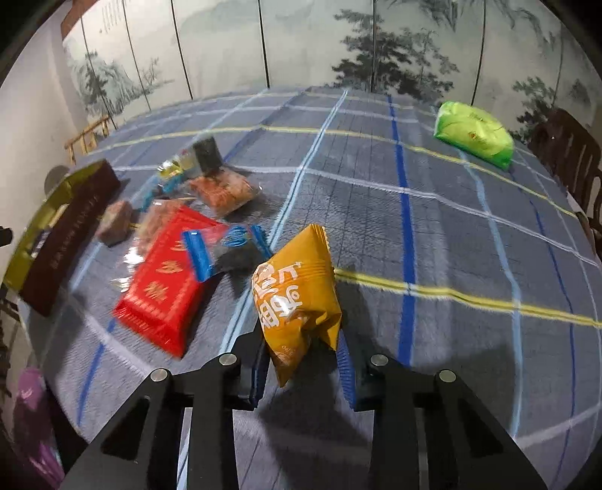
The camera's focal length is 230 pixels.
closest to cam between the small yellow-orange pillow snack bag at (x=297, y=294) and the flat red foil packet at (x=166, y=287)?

That would be the small yellow-orange pillow snack bag.

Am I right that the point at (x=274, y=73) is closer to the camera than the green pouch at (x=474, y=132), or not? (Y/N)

N

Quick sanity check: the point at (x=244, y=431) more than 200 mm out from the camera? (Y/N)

N

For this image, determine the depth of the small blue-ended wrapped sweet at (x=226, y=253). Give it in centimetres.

About 14.0 cm from the camera.

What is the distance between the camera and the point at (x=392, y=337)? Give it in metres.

0.127 m.

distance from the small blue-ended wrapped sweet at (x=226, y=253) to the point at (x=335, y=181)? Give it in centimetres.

About 13.2 cm apart.

